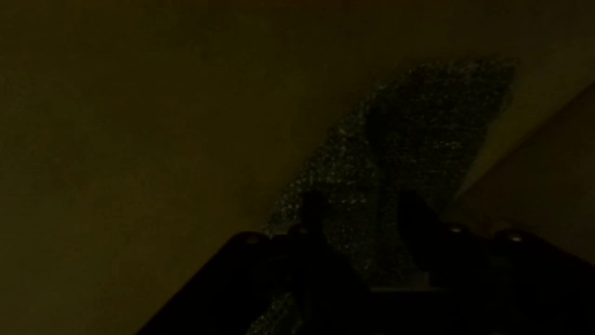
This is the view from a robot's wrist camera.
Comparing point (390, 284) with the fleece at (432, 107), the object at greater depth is point (390, 284).
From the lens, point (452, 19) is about 170 mm away.
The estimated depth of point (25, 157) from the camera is 168 mm.
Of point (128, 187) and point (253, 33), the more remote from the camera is point (128, 187).
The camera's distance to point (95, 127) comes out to 167 mm.
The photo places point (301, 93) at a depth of 174 mm.
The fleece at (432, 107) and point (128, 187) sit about 167 mm from each other.
